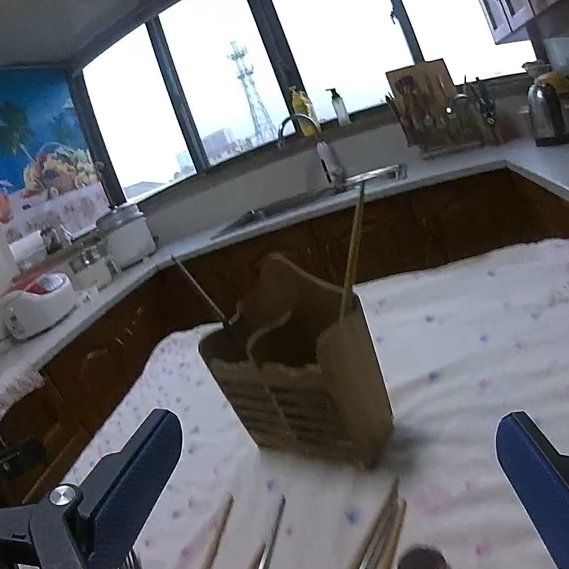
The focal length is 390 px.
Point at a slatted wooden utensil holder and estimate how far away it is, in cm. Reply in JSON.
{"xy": [297, 373], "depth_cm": 28.7}
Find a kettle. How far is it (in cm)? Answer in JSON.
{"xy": [547, 116], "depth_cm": 102.9}
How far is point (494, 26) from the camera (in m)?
1.275
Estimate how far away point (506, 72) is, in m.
1.476
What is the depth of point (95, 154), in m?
1.910
